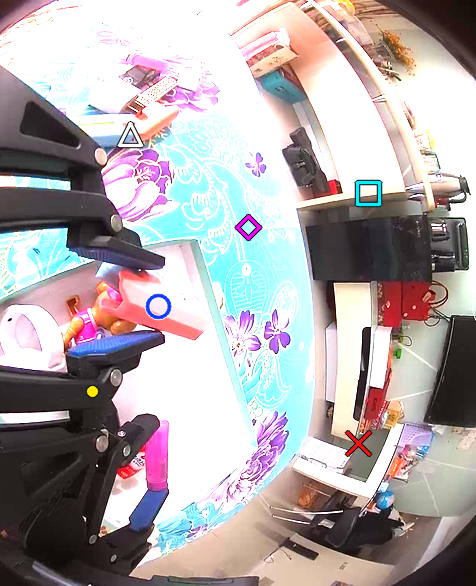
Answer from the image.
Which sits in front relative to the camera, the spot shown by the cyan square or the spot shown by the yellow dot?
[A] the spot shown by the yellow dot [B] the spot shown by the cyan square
[A]
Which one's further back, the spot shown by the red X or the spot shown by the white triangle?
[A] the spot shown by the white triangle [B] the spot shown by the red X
[B]
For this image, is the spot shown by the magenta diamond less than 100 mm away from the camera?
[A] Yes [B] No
[B]
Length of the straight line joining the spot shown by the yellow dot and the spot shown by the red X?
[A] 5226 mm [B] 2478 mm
[B]
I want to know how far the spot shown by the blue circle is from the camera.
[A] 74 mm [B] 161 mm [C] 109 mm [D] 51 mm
[C]
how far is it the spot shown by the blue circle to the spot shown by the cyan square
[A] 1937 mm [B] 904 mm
[B]
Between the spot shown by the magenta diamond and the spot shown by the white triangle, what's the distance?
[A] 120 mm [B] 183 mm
[B]
